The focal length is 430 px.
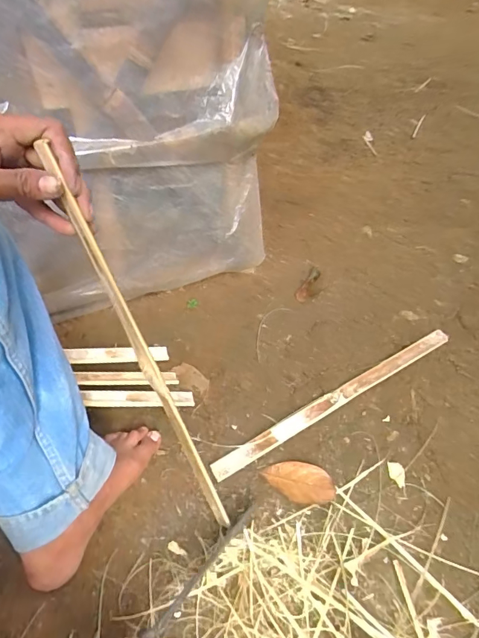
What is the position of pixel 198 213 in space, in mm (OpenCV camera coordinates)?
(-71, -184, 751)

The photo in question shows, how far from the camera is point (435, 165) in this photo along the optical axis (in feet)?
4.181

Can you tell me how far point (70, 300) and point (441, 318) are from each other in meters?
0.710

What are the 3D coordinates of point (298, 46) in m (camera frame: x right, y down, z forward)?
(0.271, -1.243, 1.963)

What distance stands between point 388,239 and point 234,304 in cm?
42.9

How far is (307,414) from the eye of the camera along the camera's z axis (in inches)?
27.18

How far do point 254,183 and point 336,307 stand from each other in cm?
29.2

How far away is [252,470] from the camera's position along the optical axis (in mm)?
641

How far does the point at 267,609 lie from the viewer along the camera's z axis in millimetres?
506

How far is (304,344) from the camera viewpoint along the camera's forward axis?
2.632ft

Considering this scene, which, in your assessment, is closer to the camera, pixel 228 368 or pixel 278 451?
pixel 278 451

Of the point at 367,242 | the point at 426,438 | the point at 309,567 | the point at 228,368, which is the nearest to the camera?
the point at 309,567

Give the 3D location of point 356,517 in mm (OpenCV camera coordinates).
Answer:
(162, 274, 593)

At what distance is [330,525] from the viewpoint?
1.889 ft

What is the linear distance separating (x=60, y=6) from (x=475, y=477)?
0.822 m

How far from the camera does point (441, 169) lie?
4.122 ft

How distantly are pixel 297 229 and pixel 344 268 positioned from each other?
0.517 ft

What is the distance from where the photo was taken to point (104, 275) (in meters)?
0.361

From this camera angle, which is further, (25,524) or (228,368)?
(228,368)

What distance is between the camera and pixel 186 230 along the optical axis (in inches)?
29.69

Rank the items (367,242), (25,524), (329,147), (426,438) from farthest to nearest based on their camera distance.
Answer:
1. (329,147)
2. (367,242)
3. (426,438)
4. (25,524)

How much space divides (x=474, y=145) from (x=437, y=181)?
1.004 feet

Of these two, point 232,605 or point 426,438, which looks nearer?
point 232,605
